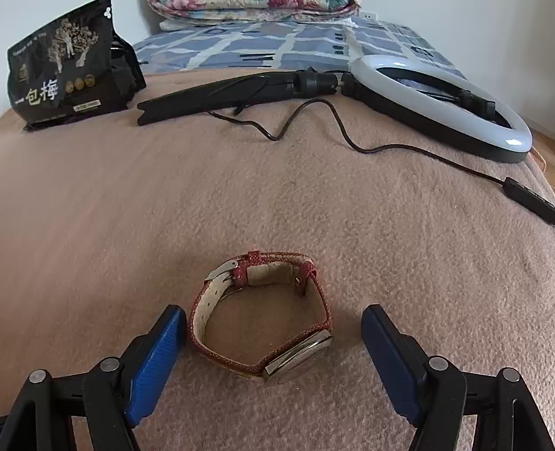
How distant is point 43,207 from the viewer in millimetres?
175

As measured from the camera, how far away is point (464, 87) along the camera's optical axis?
1.030 feet

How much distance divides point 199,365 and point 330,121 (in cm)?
21.7

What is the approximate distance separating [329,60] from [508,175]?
1.127ft

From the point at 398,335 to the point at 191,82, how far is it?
0.344 m

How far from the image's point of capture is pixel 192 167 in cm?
19.4

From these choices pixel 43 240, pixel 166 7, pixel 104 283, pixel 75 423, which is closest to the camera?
pixel 75 423

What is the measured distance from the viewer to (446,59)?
1.775 ft

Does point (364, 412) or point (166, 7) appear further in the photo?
point (166, 7)

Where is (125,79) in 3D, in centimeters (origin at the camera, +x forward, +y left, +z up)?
(27.0, 18.7, 18.3)

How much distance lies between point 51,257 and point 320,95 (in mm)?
286

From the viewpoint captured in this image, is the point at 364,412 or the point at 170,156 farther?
the point at 170,156

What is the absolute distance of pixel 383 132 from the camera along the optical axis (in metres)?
0.223

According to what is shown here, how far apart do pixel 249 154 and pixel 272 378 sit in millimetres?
157

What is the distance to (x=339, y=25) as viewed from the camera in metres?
0.693

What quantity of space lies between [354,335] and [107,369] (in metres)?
0.100

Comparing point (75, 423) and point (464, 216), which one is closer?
point (75, 423)

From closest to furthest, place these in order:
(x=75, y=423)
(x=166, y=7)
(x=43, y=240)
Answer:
(x=75, y=423), (x=43, y=240), (x=166, y=7)

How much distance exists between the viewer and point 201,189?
0.178 meters

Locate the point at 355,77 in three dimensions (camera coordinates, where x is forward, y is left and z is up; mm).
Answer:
(266, -86, 163)

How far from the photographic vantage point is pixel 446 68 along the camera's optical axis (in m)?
0.471

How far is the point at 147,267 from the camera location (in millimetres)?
139

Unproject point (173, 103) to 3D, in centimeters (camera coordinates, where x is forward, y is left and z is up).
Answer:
(24.4, 10.3, 12.2)
